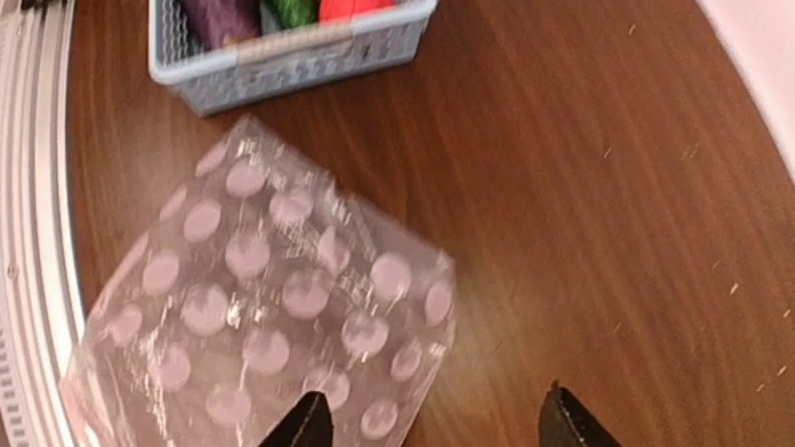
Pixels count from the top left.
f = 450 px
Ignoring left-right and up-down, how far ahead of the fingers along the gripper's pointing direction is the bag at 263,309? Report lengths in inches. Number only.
4.6
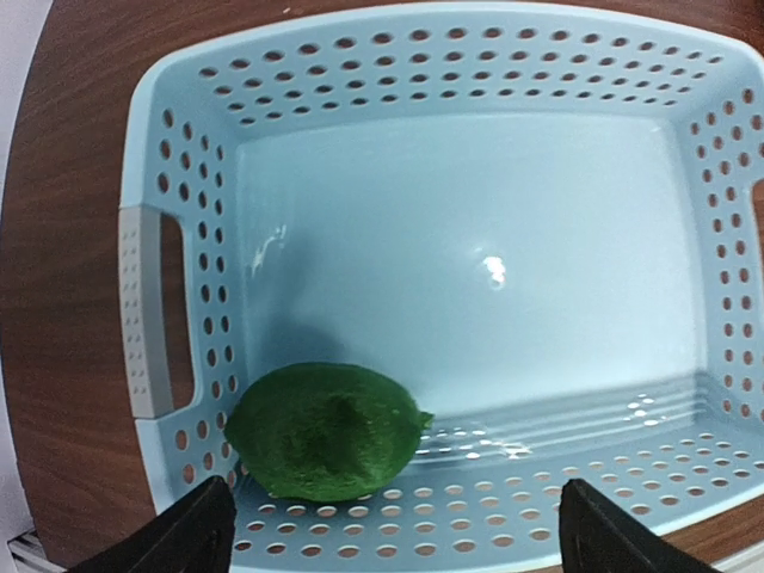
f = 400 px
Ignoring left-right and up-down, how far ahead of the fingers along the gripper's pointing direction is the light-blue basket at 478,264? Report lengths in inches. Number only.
5.0
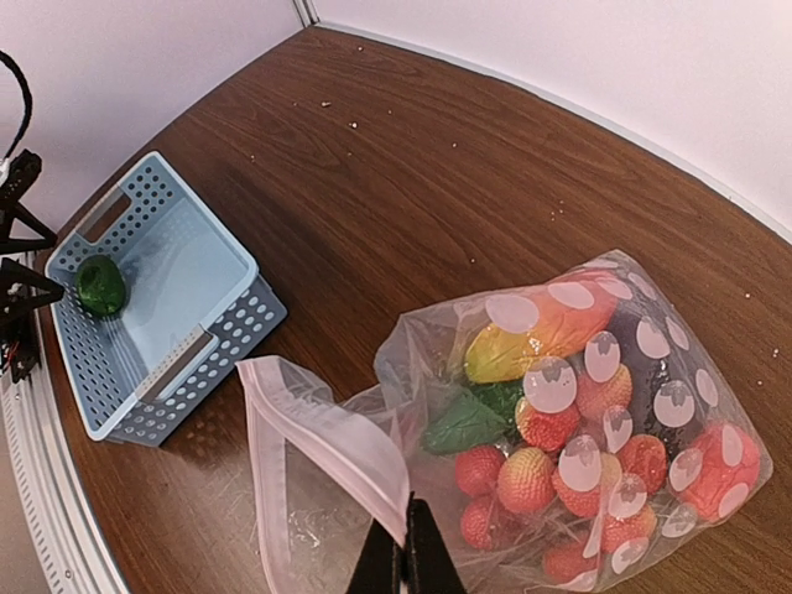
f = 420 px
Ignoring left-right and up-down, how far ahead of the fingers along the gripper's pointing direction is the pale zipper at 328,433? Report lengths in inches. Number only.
0.4
